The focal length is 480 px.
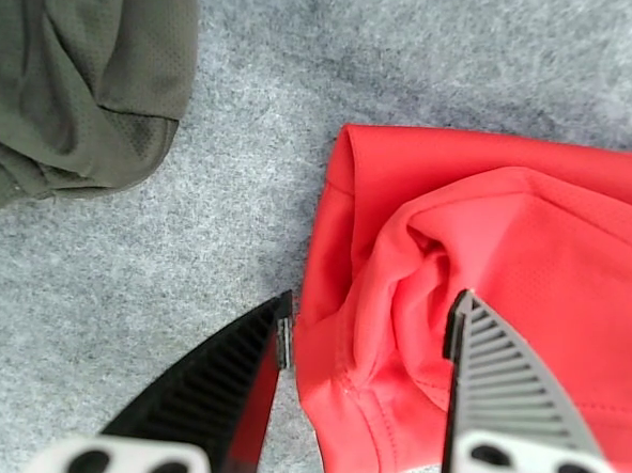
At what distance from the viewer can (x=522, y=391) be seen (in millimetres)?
88

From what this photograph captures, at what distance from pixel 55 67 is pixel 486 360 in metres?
0.123

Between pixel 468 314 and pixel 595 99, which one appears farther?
pixel 595 99

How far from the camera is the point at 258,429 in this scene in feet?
0.330

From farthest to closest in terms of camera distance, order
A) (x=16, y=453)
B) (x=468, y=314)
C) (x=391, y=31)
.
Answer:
(x=16, y=453)
(x=391, y=31)
(x=468, y=314)

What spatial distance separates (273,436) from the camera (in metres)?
0.222

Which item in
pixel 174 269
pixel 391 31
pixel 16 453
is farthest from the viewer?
pixel 16 453

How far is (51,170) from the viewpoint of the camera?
143mm

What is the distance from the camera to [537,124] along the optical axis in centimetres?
14.9

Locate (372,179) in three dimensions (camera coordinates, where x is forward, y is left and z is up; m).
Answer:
(0.140, -0.016, 0.016)

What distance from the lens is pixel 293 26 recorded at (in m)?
0.136

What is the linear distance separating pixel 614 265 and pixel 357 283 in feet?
0.239

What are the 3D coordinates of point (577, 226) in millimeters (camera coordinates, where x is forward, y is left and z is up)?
(138, -75, 3)

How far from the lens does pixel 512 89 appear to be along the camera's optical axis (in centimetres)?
14.4

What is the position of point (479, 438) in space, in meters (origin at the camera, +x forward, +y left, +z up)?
(0.078, -0.026, -0.033)

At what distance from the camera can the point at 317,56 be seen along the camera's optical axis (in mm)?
140

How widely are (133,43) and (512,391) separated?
123mm

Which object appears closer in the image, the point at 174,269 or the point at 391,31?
the point at 391,31

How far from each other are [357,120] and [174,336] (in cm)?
11.3

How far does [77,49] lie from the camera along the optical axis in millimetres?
123

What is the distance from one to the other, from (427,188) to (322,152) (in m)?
0.036

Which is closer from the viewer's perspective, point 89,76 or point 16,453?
point 89,76
